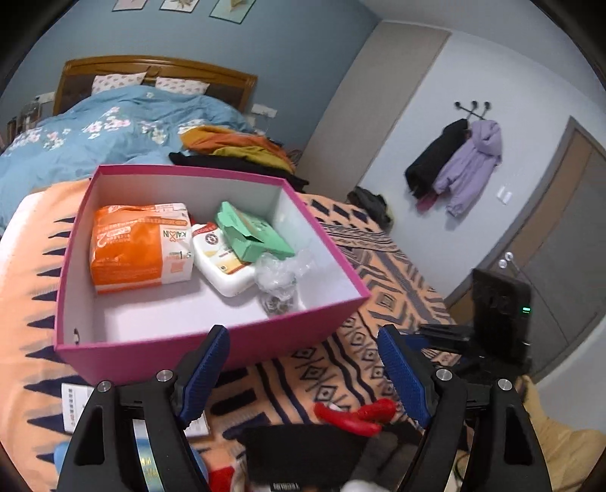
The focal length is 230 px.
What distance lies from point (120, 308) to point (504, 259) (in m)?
1.62

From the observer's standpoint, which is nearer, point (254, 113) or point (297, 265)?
point (297, 265)

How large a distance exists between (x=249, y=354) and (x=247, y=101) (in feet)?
6.89

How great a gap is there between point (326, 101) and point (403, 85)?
0.87m

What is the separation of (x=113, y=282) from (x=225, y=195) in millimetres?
204

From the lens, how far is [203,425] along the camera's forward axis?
5.97 inches

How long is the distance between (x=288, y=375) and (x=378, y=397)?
135 mm

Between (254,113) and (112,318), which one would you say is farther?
(254,113)

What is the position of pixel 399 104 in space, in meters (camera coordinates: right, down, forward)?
(0.768, -1.306, 1.425)

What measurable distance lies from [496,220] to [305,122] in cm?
196.9

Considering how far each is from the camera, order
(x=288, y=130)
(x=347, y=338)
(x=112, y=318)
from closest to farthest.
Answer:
(x=112, y=318) < (x=347, y=338) < (x=288, y=130)

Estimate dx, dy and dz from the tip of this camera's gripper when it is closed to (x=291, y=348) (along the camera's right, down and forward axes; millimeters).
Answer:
(-15, 59, 126)

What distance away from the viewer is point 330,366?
28.3cm

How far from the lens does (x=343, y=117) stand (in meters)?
1.87

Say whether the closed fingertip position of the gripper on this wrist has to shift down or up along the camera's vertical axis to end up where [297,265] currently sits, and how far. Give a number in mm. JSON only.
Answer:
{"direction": "up", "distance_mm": 36}

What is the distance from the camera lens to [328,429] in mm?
180

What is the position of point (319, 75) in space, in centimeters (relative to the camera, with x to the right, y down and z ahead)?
(14.9, -185.2, 170.1)

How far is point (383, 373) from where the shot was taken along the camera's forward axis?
1.011ft

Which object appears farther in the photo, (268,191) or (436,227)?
(436,227)

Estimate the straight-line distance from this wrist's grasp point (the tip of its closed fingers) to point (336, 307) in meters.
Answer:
0.10

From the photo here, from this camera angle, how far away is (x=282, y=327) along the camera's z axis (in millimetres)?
189

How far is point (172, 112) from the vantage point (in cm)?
99.8

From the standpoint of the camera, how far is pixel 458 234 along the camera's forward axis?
1.25 meters

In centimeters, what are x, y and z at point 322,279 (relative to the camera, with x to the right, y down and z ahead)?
(2.4, 1.7, 30.4)

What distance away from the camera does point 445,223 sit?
4.334ft

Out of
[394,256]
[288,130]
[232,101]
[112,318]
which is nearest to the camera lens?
[112,318]

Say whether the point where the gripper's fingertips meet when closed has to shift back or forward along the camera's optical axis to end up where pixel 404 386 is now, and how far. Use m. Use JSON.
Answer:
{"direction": "back", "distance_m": 0.057}
